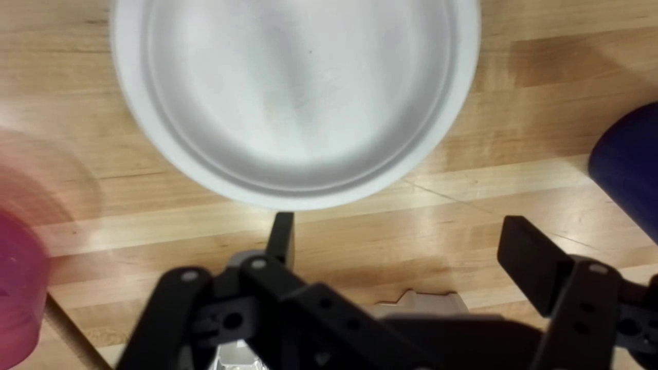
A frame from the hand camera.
Q1. Order point x=238, y=350 and point x=534, y=235 by distance to the camera: which is closest?
a: point x=534, y=235
b: point x=238, y=350
A1. a: point x=534, y=235

Q2. Order point x=244, y=181 and point x=330, y=310 by distance to the camera: which is closest?
a: point x=244, y=181
b: point x=330, y=310
A2. b: point x=330, y=310

Q3. Order point x=74, y=142 and point x=512, y=176 by distance to the camera: which is closest?
a: point x=512, y=176
b: point x=74, y=142
A3. b: point x=74, y=142

Q4. How far away from the viewer does point x=79, y=96 sit?
a: 88mm
b: 179mm
A4. b: 179mm

Q5. How far off is point x=74, y=142 from point x=534, y=235?
a: 111mm
b: 817mm
c: 216mm
d: 420mm
A5. c: 216mm

